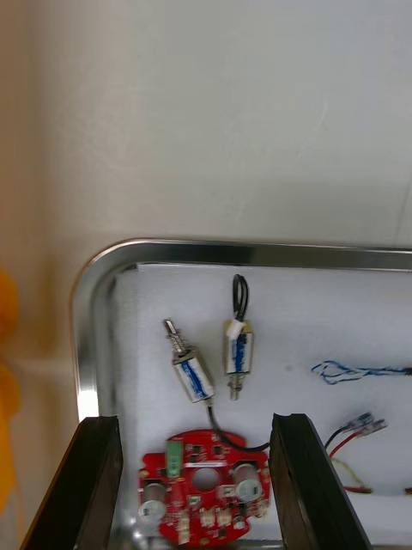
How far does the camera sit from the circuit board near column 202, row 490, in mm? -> 230
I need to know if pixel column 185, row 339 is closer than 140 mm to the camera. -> no
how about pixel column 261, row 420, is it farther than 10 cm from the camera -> yes
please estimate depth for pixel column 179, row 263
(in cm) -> 16.4
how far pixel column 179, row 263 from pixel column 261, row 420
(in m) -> 0.132
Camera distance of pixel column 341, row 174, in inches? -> 7.3
